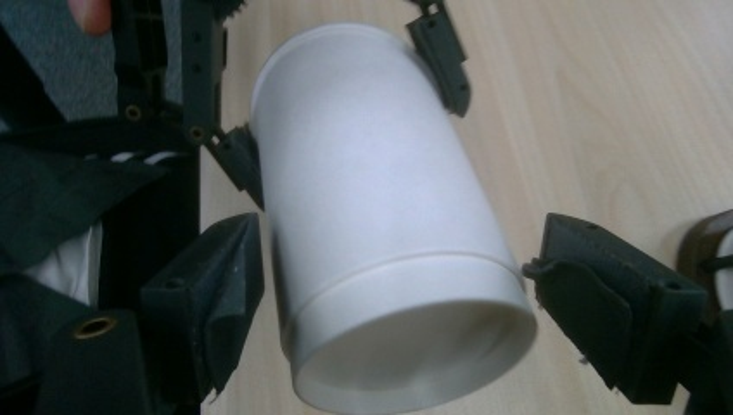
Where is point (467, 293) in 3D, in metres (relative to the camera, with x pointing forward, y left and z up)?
(0.076, -0.021, -0.017)

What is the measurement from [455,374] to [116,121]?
423mm

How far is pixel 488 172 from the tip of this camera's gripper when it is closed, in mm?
136

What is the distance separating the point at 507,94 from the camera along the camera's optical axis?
0.817 ft

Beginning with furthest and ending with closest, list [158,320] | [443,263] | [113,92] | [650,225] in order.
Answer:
[113,92] > [650,225] > [443,263] > [158,320]

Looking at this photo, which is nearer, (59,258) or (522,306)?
(522,306)

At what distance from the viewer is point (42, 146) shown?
373 millimetres

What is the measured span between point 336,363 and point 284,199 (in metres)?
0.040

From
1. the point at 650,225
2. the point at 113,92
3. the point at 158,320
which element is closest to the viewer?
the point at 158,320

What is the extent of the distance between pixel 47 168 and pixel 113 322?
1.025ft

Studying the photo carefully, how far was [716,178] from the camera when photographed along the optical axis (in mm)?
245

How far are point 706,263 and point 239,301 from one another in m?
0.252

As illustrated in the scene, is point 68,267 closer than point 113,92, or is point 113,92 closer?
point 68,267

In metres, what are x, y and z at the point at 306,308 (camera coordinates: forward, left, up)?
(0.086, 0.013, -0.023)

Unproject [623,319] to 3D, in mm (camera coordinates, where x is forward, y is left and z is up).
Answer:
(67, -47, -20)

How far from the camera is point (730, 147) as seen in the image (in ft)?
0.835

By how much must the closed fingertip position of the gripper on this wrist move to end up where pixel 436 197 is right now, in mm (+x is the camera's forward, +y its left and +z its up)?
(-17, -9, 9)

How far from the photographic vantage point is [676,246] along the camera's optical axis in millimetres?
226

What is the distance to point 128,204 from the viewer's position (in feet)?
0.964

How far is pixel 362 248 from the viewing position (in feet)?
0.285

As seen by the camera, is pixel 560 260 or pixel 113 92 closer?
pixel 560 260

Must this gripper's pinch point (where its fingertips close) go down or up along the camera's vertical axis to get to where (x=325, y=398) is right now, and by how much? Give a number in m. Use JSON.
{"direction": "down", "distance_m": 0.042}

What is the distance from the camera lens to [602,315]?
7.3 centimetres

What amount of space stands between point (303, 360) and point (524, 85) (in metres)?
0.244

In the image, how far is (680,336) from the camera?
0.207 feet

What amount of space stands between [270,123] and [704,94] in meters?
0.314

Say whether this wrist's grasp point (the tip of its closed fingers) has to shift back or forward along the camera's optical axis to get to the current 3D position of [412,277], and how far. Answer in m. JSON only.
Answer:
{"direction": "back", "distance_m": 0.037}
